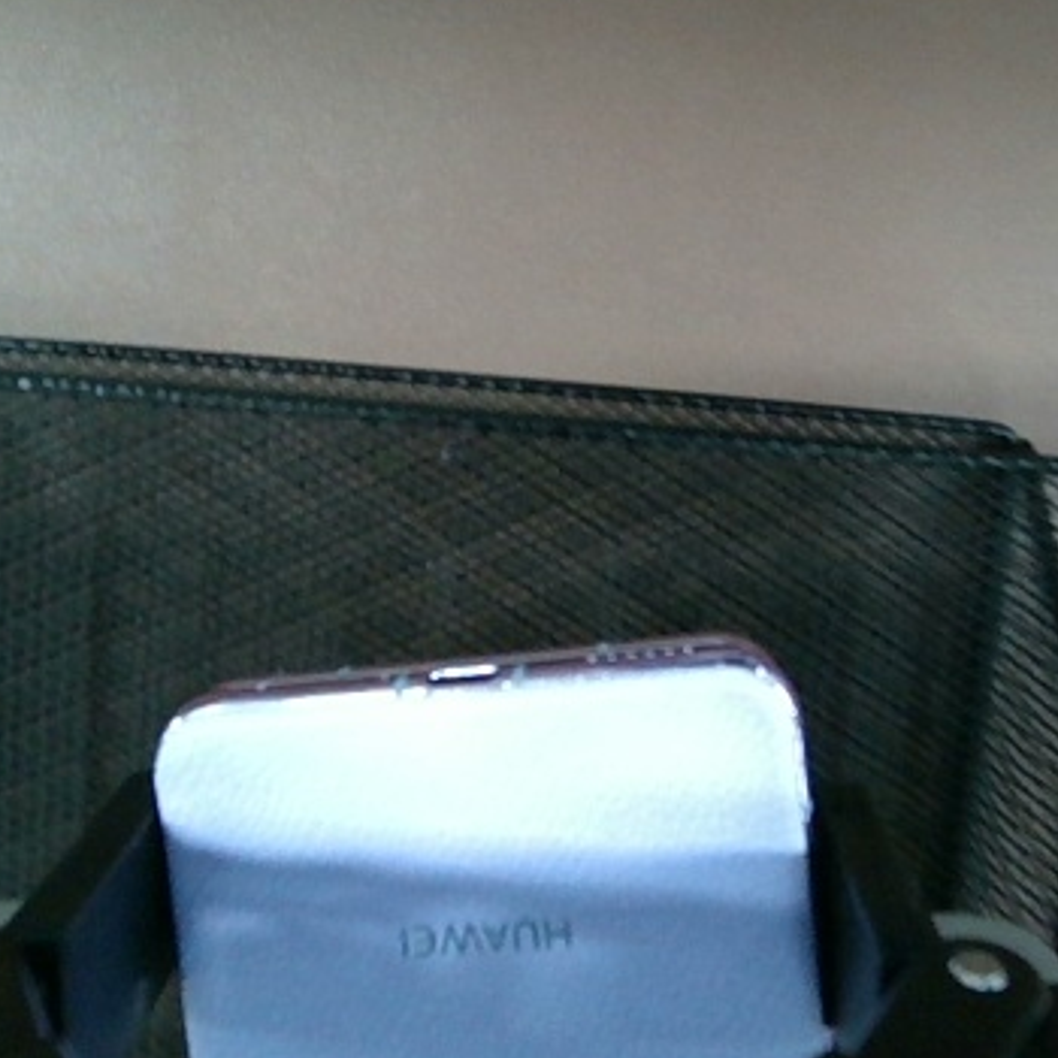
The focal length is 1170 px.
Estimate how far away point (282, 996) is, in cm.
13.4
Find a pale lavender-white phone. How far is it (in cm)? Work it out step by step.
Position in the image: (488, 872)
Edge pixels: (178, 923), (807, 873)
Span in the image = sqrt((807 - 178)**2 + (923 - 873)**2) = 631 px
Actual span ~ 7.3 cm
Distance from the camera = focal length * actual span / span in the image = 1170 * 7.3 / 631 = 13.5 cm
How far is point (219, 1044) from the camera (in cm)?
13.4
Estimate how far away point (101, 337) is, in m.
0.259
